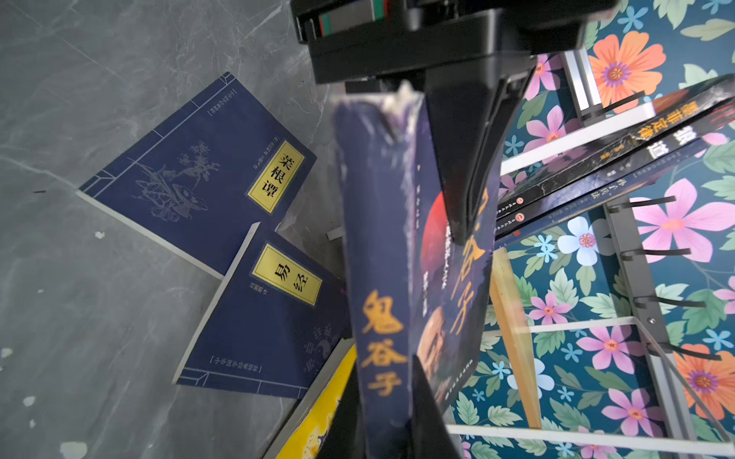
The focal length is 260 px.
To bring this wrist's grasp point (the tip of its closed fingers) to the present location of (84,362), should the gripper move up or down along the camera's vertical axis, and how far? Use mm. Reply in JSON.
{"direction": "down", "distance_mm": 30}

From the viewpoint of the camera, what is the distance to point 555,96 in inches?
18.77

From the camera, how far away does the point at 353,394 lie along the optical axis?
2.57 inches

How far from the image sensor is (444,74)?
7.4 cm

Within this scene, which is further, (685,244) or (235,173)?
(685,244)

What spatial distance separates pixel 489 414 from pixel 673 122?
0.636 metres

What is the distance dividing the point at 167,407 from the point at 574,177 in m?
0.376

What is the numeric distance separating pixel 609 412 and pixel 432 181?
686 millimetres

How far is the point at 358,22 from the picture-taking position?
0.081m

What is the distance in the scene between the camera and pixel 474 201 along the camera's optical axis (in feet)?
0.395

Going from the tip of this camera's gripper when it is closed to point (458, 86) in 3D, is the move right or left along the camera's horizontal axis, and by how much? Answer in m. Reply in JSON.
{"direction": "right", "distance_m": 0.022}

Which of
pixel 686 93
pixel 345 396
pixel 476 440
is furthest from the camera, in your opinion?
pixel 476 440

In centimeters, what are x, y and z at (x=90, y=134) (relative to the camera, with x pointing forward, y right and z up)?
(18.5, -21.1, 5.8)

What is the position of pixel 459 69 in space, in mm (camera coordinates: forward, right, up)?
(72, 21, 39)

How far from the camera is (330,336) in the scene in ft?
1.047

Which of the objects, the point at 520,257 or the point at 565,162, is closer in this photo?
the point at 565,162

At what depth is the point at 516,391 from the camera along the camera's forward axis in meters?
0.573

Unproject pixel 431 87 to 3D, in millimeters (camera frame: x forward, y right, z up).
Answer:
(78, 14, 38)

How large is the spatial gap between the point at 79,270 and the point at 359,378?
0.220 metres

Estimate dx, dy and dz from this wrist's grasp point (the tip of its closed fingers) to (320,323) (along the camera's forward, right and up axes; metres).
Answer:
(0.216, -0.075, -0.064)

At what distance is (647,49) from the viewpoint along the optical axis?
0.416 metres

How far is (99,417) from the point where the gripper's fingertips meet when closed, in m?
0.195

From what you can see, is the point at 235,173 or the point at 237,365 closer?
the point at 237,365

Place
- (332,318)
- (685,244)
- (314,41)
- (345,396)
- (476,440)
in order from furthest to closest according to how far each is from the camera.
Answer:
(476,440) → (685,244) → (332,318) → (314,41) → (345,396)

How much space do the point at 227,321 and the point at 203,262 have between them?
0.051 meters

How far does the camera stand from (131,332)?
7.03 inches

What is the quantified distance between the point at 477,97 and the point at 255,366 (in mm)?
265
